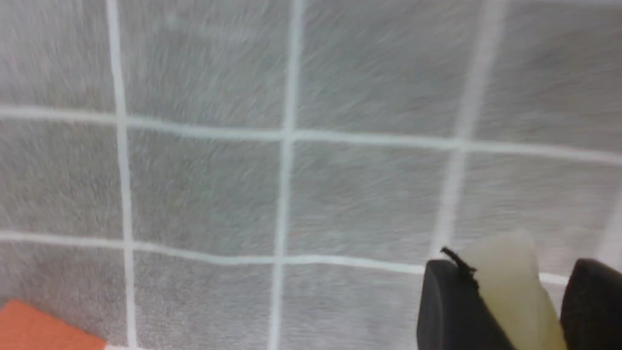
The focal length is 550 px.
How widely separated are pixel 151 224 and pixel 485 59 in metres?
0.10

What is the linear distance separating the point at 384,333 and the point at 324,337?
1.9 cm

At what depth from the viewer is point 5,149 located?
6.15 inches

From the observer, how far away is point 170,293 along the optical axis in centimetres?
17.4

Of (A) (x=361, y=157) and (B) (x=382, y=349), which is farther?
(B) (x=382, y=349)

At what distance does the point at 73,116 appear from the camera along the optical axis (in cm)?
15.1

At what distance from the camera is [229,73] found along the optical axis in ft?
0.47

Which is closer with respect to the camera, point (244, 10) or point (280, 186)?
point (244, 10)

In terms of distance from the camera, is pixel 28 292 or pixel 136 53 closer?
pixel 136 53

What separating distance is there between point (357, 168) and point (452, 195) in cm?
2.8

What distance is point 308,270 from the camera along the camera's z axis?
16.9 cm

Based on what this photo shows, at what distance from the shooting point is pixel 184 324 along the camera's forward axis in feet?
0.58

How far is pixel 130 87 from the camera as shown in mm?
147

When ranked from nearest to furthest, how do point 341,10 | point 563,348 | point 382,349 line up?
point 563,348 → point 341,10 → point 382,349

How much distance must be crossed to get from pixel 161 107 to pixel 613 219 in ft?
0.43

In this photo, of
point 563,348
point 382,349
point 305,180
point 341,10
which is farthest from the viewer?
point 382,349

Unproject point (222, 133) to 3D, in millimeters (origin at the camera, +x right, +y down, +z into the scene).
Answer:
(-25, -11, 151)

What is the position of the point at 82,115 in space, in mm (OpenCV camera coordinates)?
(-63, -16, 151)

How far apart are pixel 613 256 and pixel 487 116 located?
59 mm

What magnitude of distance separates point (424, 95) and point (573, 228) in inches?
2.37

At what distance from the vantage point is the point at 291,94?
14.6 cm

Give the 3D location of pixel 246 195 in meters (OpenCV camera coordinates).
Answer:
(-0.019, 0.006, 0.159)

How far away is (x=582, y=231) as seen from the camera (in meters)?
0.16
